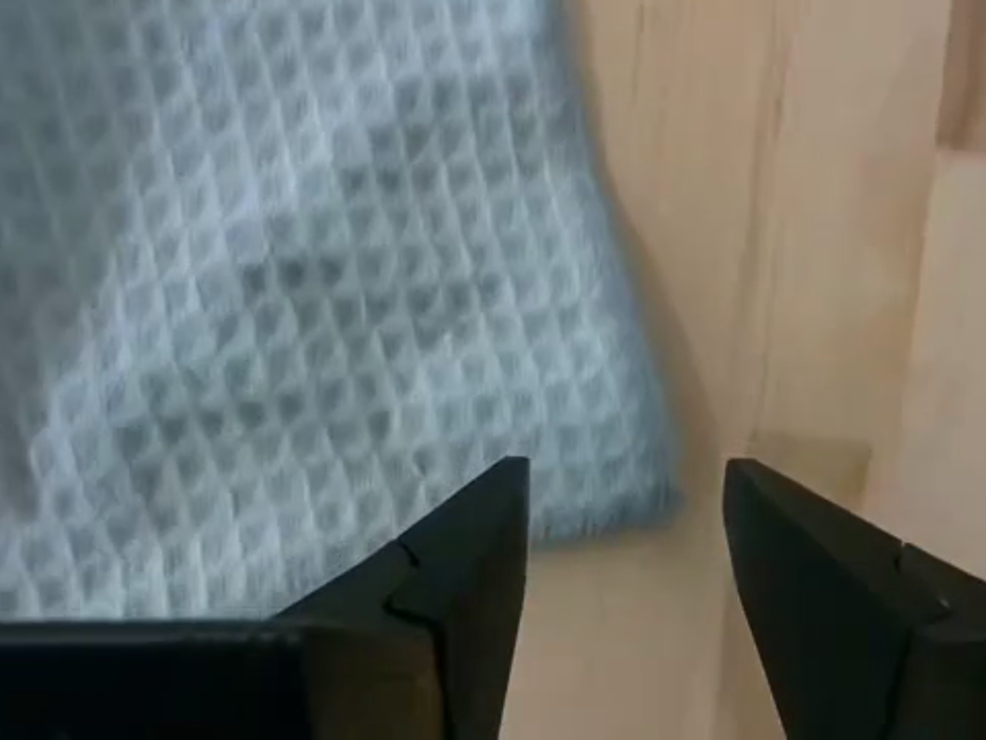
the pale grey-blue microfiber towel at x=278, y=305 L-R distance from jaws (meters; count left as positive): 0.07
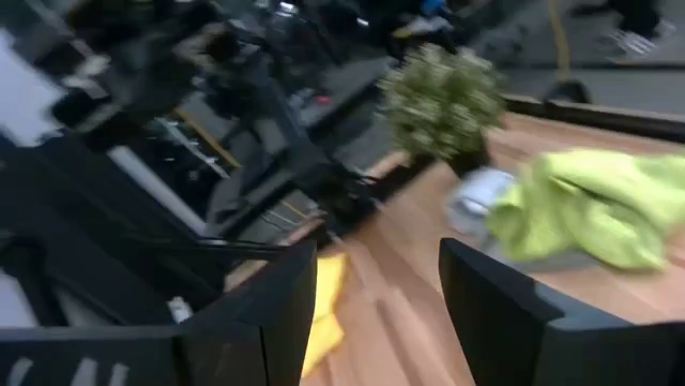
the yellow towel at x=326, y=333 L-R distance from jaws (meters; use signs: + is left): 0.04
